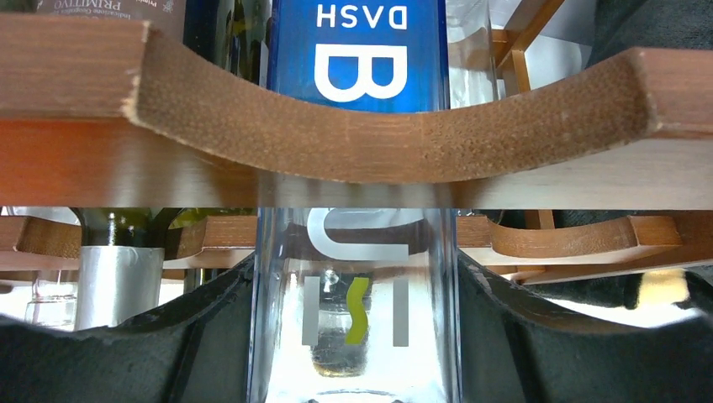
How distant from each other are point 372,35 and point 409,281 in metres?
0.077

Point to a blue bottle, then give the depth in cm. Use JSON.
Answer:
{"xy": [356, 50], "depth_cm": 11.5}

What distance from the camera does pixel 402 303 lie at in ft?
0.329

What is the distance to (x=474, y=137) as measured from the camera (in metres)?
0.068

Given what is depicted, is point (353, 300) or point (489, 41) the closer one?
point (353, 300)

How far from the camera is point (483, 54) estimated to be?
0.314 meters

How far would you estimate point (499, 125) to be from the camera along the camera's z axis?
67 millimetres

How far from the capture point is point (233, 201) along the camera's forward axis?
7.5 centimetres

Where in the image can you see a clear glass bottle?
(353,278)

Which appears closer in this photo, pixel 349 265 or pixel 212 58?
pixel 349 265

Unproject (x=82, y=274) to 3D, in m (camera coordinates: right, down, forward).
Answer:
(-0.105, 0.027, 0.136)

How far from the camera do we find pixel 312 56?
114 mm

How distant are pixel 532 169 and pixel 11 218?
187 mm

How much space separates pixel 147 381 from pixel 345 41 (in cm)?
10.3

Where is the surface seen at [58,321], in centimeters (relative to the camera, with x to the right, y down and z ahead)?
(-20.3, 8.0, 24.0)

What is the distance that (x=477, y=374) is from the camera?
9.3 cm

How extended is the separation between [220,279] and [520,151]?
0.274 feet

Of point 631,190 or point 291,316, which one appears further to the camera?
point 291,316

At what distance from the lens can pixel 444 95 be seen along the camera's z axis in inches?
4.47
